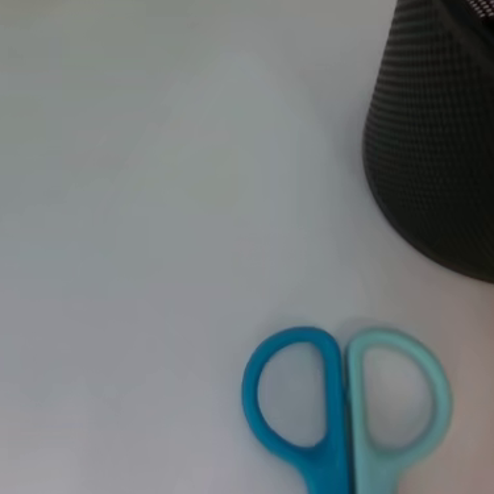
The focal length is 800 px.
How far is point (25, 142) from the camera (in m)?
0.255
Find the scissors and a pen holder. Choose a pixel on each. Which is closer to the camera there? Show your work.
Scissors: at (347, 456), depth ≈ 20.6 cm
Pen holder: at (466, 137), depth ≈ 15.9 cm
Compare the depths: 15.9 < 20.6
Closer: pen holder
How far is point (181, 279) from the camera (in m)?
0.232
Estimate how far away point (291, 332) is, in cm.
21.9
